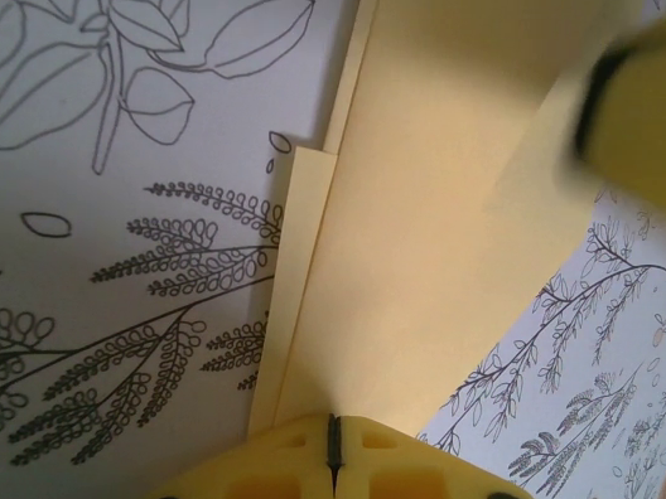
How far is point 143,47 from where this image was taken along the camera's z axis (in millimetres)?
62

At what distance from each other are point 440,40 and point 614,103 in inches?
1.88

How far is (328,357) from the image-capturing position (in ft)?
0.30

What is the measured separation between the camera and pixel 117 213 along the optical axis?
0.06m

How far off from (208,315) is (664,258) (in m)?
0.18

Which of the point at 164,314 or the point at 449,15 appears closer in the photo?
the point at 164,314

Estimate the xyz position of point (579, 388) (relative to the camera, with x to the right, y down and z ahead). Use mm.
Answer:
(82, 46, 163)

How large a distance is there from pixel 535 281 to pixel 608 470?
0.12m

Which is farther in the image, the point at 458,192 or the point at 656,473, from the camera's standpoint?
the point at 656,473

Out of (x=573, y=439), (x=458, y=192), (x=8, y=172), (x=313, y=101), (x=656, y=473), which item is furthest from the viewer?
(x=656, y=473)

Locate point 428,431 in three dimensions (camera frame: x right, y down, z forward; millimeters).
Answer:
(22, 43, 115)

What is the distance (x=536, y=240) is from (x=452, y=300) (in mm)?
34

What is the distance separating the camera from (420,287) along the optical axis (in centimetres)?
10.2

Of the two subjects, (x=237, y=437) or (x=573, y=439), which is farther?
(x=573, y=439)

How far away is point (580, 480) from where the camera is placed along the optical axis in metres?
0.18

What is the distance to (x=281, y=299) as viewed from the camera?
8.2cm

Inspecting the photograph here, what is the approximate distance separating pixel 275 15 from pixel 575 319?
127 mm

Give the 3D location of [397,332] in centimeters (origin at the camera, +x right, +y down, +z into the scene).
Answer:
(1.3, 1.7, 10.1)

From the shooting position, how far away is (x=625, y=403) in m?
0.19

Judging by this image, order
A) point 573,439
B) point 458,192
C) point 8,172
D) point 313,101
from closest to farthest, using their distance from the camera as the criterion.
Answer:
point 8,172, point 313,101, point 458,192, point 573,439

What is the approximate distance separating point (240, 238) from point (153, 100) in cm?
2.3

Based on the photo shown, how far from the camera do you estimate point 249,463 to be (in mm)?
71

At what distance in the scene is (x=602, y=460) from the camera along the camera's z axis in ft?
0.62
